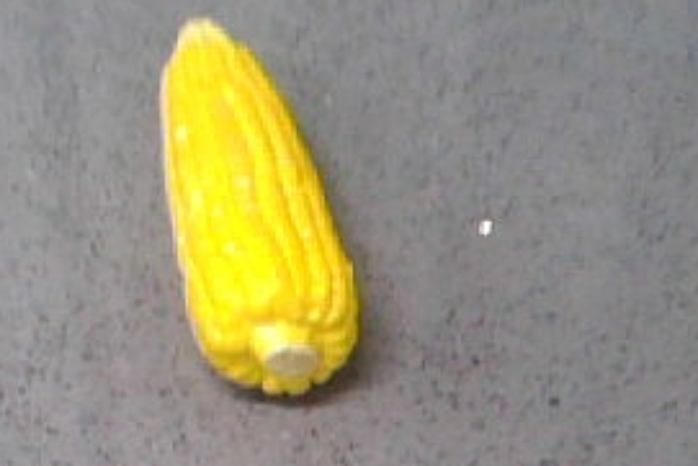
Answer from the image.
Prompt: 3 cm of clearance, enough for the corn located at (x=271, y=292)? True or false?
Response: false

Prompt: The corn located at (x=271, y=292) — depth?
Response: 35.9 cm

